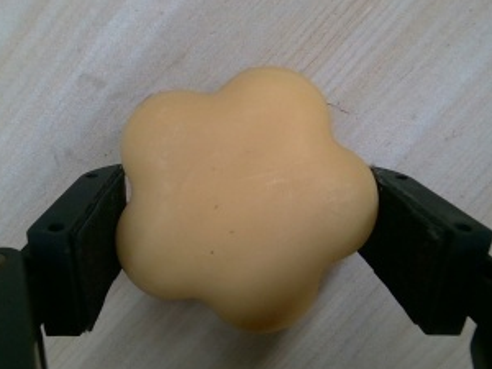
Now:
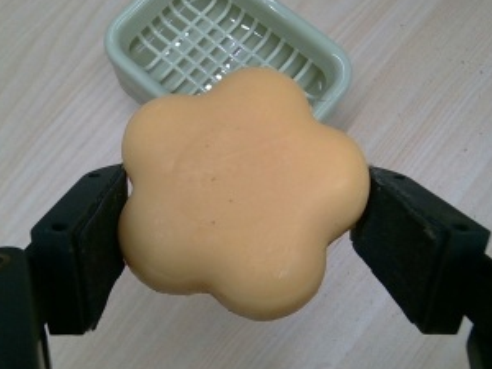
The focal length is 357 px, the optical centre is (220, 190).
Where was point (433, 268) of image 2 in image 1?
on the gripper
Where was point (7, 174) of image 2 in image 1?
out of view
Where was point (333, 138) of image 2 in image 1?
moved
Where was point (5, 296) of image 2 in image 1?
on the gripper
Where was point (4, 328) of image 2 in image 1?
on the gripper
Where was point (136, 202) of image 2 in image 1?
moved
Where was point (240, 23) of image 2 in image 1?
out of view
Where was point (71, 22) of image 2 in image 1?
out of view
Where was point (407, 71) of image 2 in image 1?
out of view
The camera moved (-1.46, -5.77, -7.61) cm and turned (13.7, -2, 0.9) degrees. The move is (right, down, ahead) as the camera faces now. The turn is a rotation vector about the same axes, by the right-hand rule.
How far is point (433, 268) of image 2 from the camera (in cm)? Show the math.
Same point in image 1: it moves with the camera, so can't triangulate
Estimated depth ≈ 7.1 cm
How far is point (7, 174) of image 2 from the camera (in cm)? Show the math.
Same point in image 1: out of view, so can't triangulate
Estimated depth ≈ 21.1 cm
